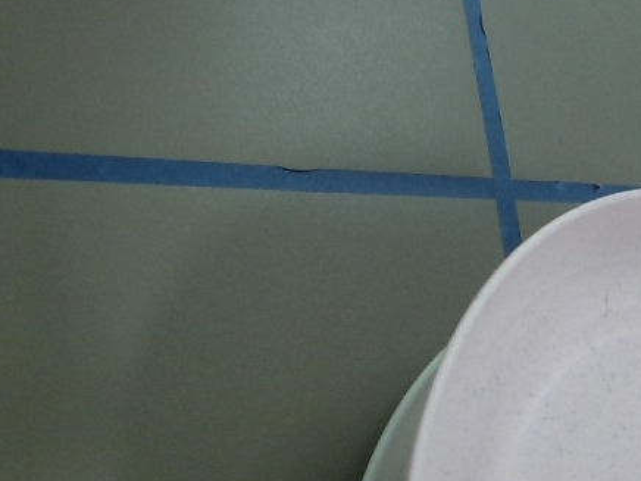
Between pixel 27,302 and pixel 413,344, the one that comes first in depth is pixel 27,302.
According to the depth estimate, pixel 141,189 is 24.2 centimetres from the camera.
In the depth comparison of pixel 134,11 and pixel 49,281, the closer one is pixel 49,281.
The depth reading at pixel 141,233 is 23.8 centimetres.
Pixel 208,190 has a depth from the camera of 25.0 centimetres.
